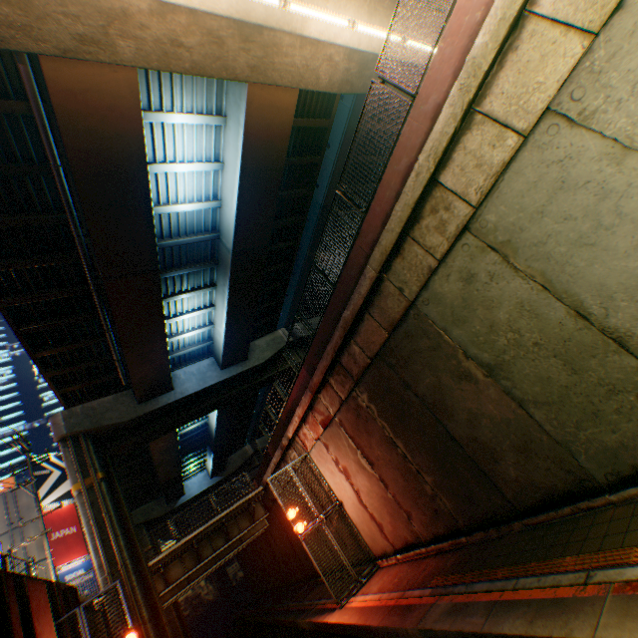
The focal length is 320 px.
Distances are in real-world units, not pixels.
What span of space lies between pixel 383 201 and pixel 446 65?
2602 mm

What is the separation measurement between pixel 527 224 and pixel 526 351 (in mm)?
2218

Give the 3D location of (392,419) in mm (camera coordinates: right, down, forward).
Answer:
(2107, 2881, 9172)

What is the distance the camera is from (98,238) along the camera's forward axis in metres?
11.2

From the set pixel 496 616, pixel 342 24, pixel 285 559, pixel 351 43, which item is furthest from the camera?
pixel 285 559

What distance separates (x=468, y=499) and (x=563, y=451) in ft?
10.00

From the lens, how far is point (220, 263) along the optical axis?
666 inches

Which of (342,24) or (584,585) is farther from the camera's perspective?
(342,24)

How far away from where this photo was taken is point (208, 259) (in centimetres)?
1694

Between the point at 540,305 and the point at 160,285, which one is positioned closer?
the point at 540,305

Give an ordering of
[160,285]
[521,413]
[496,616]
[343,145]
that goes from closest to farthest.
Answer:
[496,616] → [521,413] → [160,285] → [343,145]

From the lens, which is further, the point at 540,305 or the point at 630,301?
the point at 540,305

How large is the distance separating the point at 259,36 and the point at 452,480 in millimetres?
13128

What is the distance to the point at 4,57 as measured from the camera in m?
8.20

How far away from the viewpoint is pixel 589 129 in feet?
14.0

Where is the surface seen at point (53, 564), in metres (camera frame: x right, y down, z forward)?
(-13.12, 12.14, 15.76)

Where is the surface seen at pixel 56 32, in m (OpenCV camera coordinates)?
(-5.57, -6.08, 6.77)

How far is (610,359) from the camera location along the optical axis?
4.83 meters

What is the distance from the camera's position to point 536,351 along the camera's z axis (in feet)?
18.4

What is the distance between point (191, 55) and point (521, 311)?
10.1m

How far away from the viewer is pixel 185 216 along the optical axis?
14.4 metres

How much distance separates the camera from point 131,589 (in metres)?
14.6

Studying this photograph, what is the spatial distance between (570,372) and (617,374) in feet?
1.91
